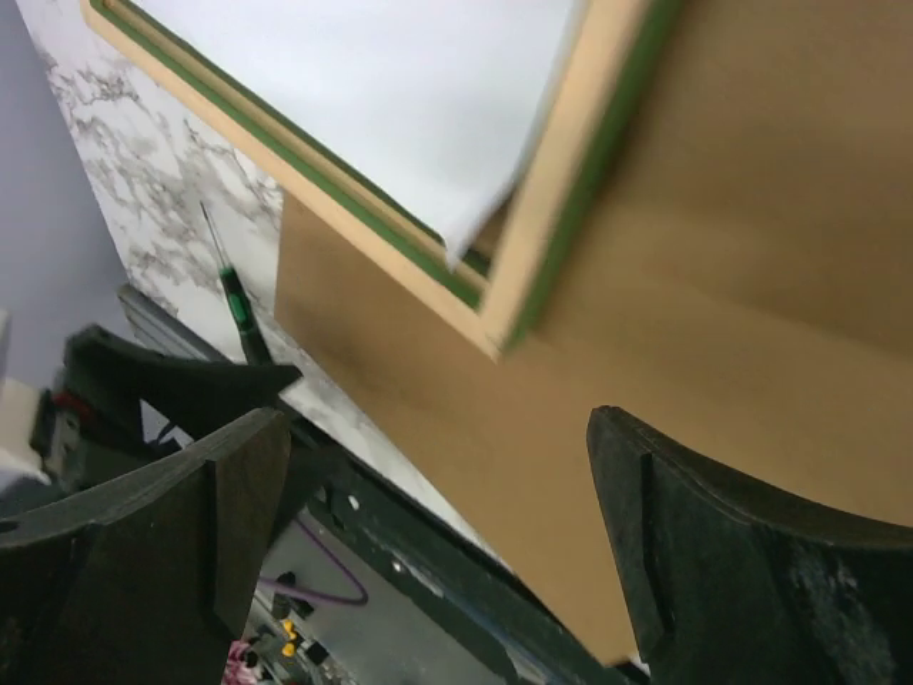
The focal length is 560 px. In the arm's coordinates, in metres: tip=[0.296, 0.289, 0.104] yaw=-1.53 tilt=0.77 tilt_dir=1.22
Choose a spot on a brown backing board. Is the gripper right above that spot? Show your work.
Brown backing board: at (731, 303)
Where the gripper would land: (604, 296)
Offset right in the image ≈ 0.043 m
Offset up in the image ≈ 0.012 m
Image right, in the arm's axes = (cos(yaw), sin(yaw)) = (cos(-1.53), sin(-1.53)) = (0.041, -0.999)
Image up, in the arm's axes = (-sin(yaw), cos(yaw)) = (0.999, 0.041)
Move = offset right × image right + offset up × image up = 0.043 × (0.041, -0.999) + 0.012 × (0.999, 0.041) = (0.014, -0.042) m
Target = tip + move = (0.296, 0.289) + (0.014, -0.042) = (0.310, 0.247) m
Distance to move = √(0.014² + (-0.042)²) = 0.044 m
Lined up (within 0.02 m)? 0.044 ≥ 0.02, so no
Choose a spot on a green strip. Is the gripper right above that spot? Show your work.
Green strip: at (417, 256)
Where the gripper would land: (604, 296)
Offset right in the image ≈ -0.077 m
Offset up in the image ≈ -0.002 m
Image right, in the arm's axes = (cos(yaw), sin(yaw)) = (cos(-1.53), sin(-1.53)) = (0.041, -0.999)
Image up, in the arm's axes = (-sin(yaw), cos(yaw)) = (0.999, 0.041)
Move = offset right × image right + offset up × image up = -0.077 × (0.041, -0.999) + (-0.002) × (0.999, 0.041) = (-0.005, 0.077) m
Target = tip + move = (0.296, 0.289) + (-0.005, 0.077) = (0.291, 0.366) m
Distance to move = √((-0.005)² + 0.077²) = 0.077 m
Lined up (within 0.02 m)? 0.077 ≥ 0.02, so no
